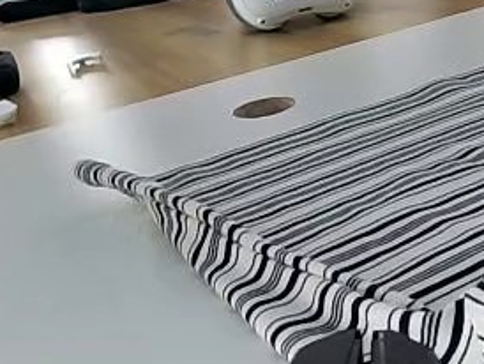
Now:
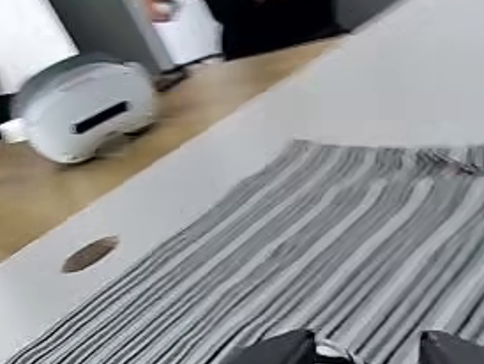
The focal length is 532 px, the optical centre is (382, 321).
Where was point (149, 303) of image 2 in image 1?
[319, 162]
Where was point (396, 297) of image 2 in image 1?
out of view
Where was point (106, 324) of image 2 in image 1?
[272, 168]
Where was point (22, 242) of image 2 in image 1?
[198, 81]
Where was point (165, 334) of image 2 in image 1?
[332, 194]
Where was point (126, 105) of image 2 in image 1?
out of view
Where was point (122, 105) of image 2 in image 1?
out of view
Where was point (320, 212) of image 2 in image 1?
out of view
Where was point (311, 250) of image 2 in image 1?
out of view
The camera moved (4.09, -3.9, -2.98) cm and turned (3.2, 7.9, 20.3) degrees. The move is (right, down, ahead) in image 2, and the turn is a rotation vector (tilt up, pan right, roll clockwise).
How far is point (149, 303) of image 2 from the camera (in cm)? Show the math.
Same point in image 1: (319, 162)
Lens distortion: small
Without the rotation = (319, 162) rotated by (-3.2, -7.9, -20.3) degrees = (198, 234)
Shift in y = 234 - 303 = -69 px
Pixels from centre = 234 - 321 = -87 px
Depth = (focal length · move down - pixels from centre · move ahead) / shift = (532 · (-3.9) - (-87) · (-2.98)) / (-69) = (-2074.8 - 259.26) / (-69) = -2334.06 / (-69) = 33.8 cm
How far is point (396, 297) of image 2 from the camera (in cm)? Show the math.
Same point in image 1: out of view, so can't triangulate
Estimated depth ≈ 26.4 cm
